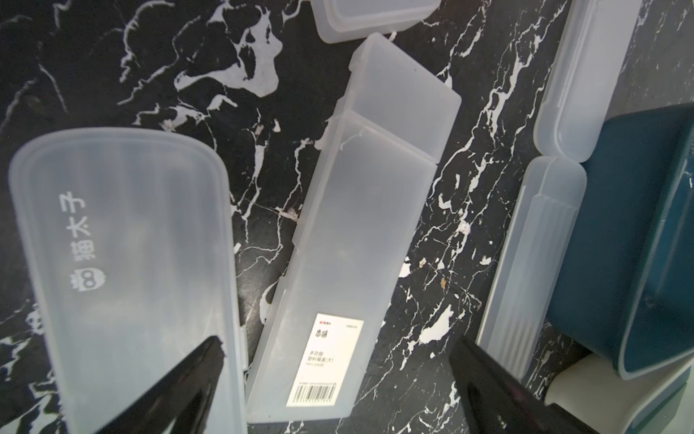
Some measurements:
Q1. The owl logo sideways from the fingers: how far?
A) right 11 cm
B) left 11 cm
A1. B) left 11 cm

Q2. Next target the barcode label at (x=312, y=392): what gripper-frame move gets the fingertips there?
A) left 2 cm; down 7 cm; forward 2 cm
B) left 2 cm; up 7 cm; forward 2 cm
A2. A) left 2 cm; down 7 cm; forward 2 cm

Q3. Would lining up on the blue bin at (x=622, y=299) mean heading right?
A) Yes
B) No
A3. A) Yes

Q4. How much reach is still needed along the approach axis to get level with the blue bin?
A) 19 cm
B) 4 cm
C) 9 cm
D) 39 cm
A4. C) 9 cm

